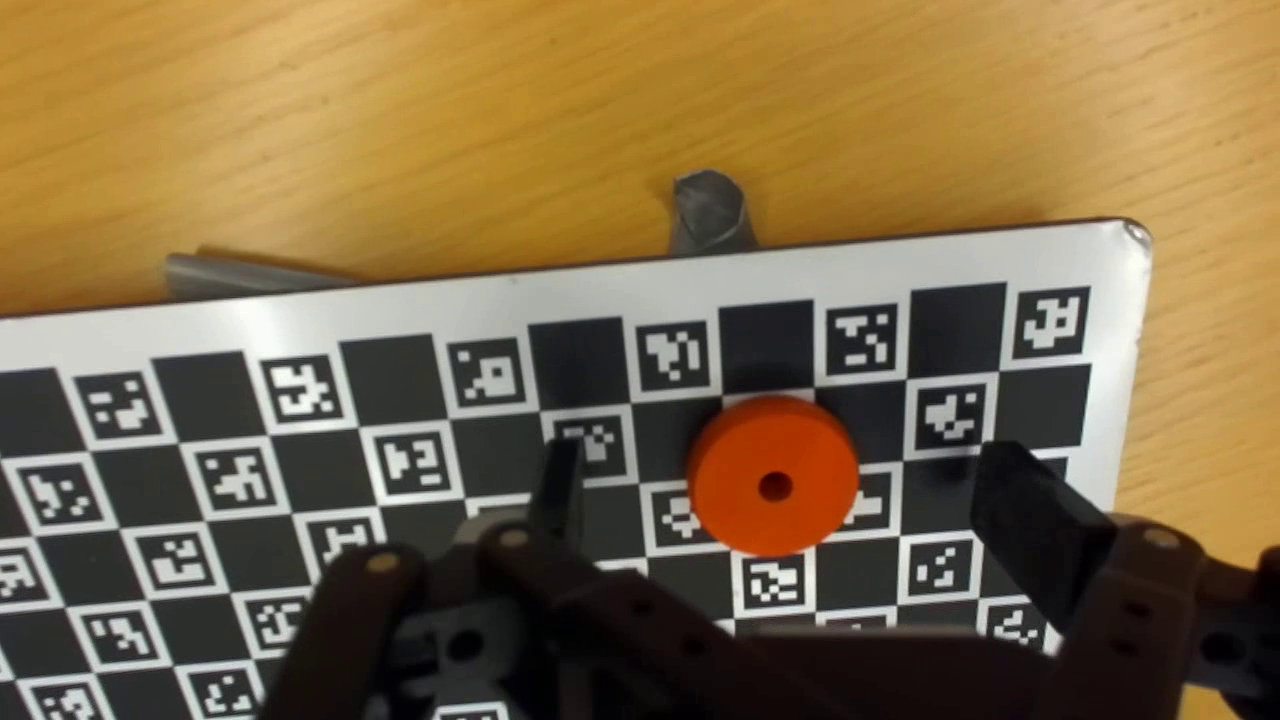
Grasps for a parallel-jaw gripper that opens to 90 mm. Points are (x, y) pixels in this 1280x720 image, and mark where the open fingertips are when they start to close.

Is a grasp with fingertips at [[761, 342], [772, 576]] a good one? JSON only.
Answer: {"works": true}

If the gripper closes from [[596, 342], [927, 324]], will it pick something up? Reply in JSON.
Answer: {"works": false, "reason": "misses"}

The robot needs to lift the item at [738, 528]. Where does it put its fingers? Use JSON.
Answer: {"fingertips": [[643, 508], [896, 422]]}

